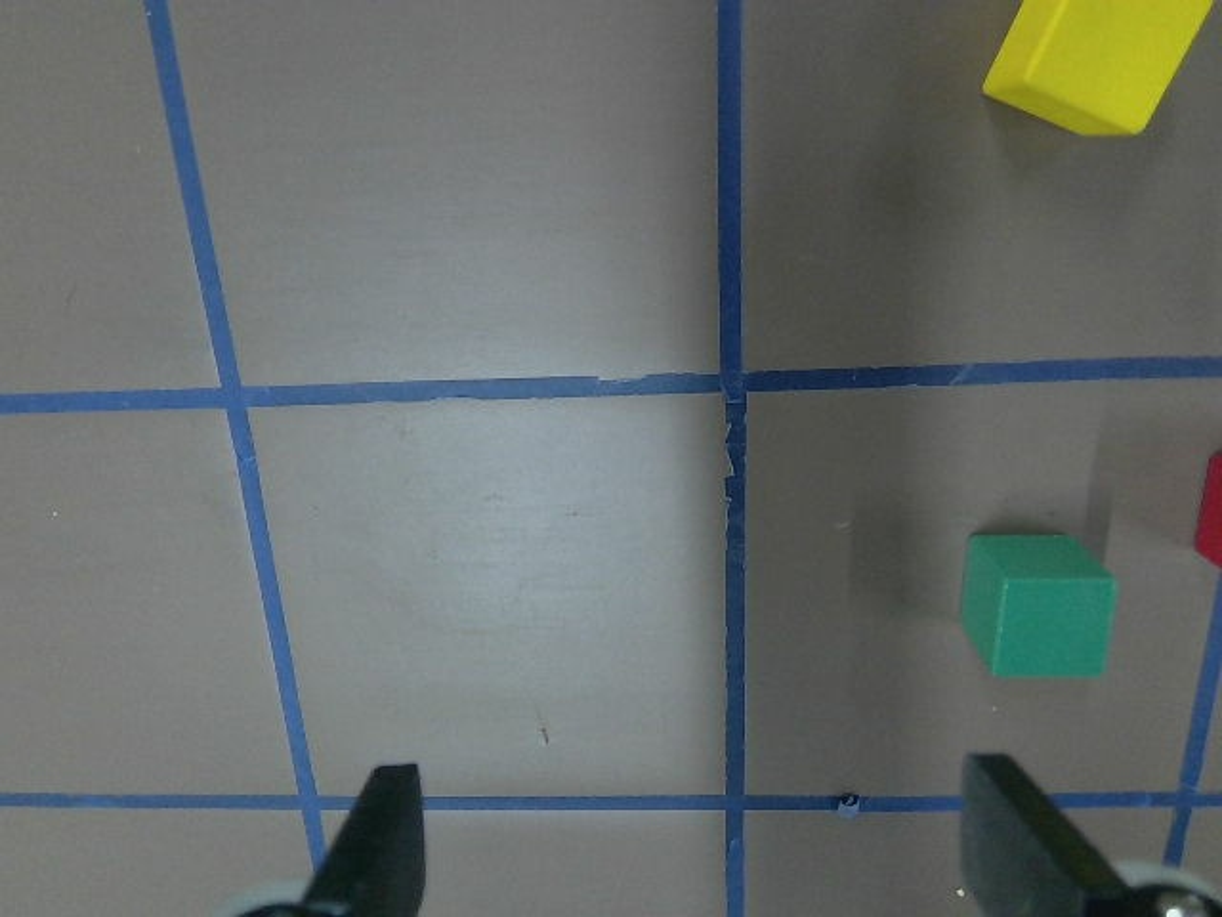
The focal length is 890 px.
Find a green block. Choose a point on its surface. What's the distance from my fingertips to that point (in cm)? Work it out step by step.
Where the fingertips would meet: pixel (684, 779), depth ~ 16.0 cm
Green block: pixel (1037, 593), depth ~ 38.5 cm
Forward = object depth - fingertip depth = 38.5 - 16.0 = 22.5 cm
Right of the fingertips ~ 17.1 cm
Down from the fingertips ~ 0.0 cm
Total distance = sqrt(forward**2 + right**2 + down**2) = sqrt(22.5**2 + 17.1**2 + 0.0**2) = 28.3 cm
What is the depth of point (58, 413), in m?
0.436
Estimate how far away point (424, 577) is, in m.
0.455
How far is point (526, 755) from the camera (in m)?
0.487
